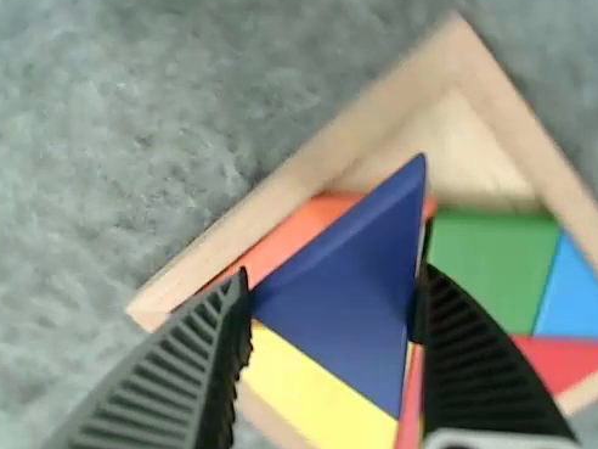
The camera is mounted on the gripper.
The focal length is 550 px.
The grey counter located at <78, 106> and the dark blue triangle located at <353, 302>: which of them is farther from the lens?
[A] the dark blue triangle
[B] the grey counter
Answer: [B] the grey counter
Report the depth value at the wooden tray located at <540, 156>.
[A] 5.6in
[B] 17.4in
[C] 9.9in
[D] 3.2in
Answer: [A] 5.6in
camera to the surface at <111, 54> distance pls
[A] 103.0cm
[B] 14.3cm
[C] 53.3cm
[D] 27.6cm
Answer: [B] 14.3cm
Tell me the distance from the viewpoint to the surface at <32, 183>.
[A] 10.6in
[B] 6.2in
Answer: [B] 6.2in
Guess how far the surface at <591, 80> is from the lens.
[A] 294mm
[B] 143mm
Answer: [B] 143mm
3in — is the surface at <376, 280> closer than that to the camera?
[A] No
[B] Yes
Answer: [A] No
